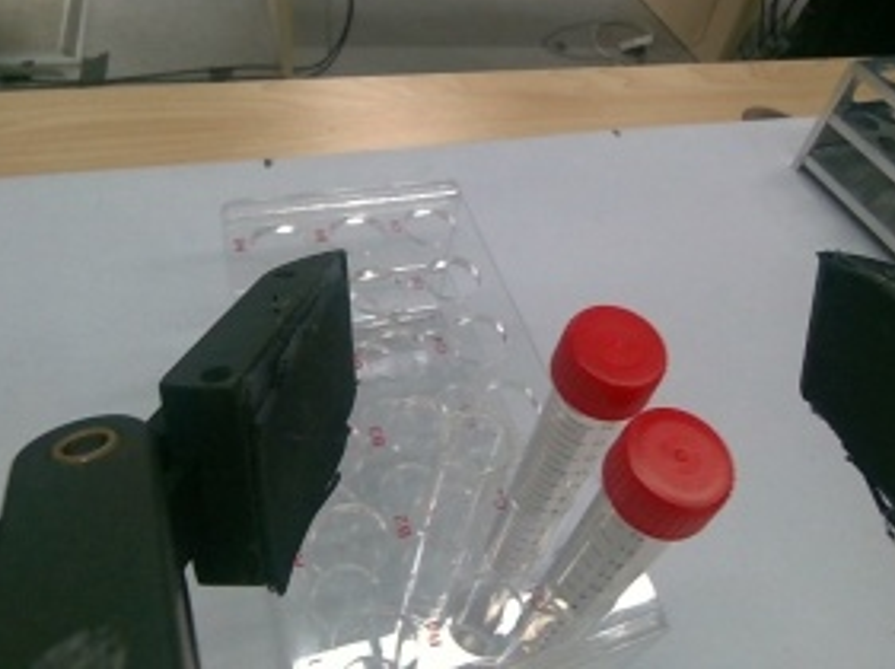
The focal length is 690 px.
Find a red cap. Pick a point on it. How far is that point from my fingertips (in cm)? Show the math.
Where the fingertips would meet: at (571, 299), depth ≈ 11.2 cm
Red cap: at (667, 463), depth ≈ 11.8 cm
Forward = object depth − fingertip depth = 11.8 − 11.2 = 0.6 cm
Right of the fingertips ≈ 1.7 cm
Down from the fingertips ≈ 2.8 cm
Straight-line distance = √(forward² + right² + down²) = √(0.6² + 1.7² + 2.8²) = 3.3 cm
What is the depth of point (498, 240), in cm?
33.3
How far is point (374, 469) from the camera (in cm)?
16.9
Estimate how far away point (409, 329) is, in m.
0.199
